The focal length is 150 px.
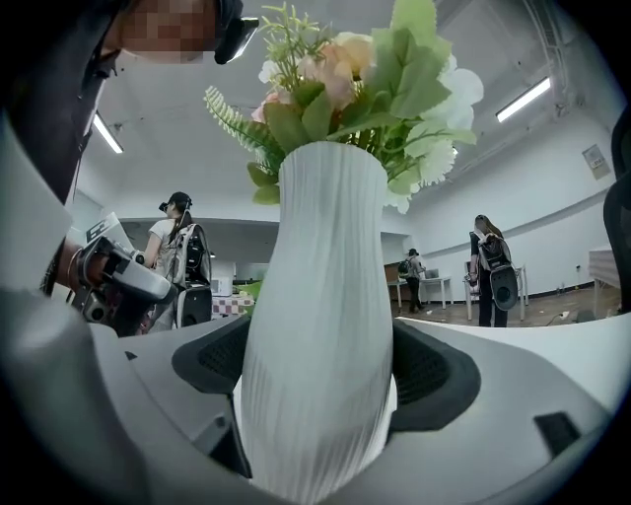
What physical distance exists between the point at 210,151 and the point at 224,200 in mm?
1153

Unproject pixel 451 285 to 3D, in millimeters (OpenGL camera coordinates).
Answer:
(3242, -830, -2830)

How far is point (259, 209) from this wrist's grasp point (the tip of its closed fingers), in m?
3.364

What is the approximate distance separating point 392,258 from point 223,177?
210.53 inches

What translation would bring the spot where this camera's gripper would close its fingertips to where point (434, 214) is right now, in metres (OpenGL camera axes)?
(3.093, 1.017, -3.156)

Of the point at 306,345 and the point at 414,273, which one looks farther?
the point at 414,273

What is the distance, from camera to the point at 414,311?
9.941 ft

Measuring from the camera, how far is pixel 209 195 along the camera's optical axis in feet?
9.095

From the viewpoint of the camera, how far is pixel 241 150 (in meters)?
2.642

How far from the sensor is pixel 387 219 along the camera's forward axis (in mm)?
3995

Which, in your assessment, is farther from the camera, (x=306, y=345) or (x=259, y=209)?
(x=259, y=209)

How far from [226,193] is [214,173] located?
0.636m

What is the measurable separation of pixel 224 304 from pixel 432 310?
395.0 cm

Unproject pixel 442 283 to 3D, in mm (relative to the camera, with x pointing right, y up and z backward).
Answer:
(2798, -723, -2709)

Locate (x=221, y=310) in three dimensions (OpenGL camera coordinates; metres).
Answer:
(-1.088, -0.674, -1.465)

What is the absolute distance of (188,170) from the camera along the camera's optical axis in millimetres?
2569

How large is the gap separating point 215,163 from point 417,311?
5.798 m

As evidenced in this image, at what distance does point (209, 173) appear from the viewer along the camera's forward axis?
2.769 metres

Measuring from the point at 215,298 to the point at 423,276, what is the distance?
4.483 meters

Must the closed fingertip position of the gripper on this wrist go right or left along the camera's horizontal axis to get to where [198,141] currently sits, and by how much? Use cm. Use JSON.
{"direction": "left", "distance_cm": 241.3}

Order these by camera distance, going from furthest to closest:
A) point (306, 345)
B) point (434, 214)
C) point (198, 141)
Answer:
point (434, 214) → point (198, 141) → point (306, 345)

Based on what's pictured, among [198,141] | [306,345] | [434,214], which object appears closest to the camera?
[306,345]

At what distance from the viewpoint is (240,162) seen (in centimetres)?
288.5

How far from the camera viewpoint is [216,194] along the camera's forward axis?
282.4 centimetres

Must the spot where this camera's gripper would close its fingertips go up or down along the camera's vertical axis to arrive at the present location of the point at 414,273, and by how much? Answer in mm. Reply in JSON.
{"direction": "down", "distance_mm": 473}

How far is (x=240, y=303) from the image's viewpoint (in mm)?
1560
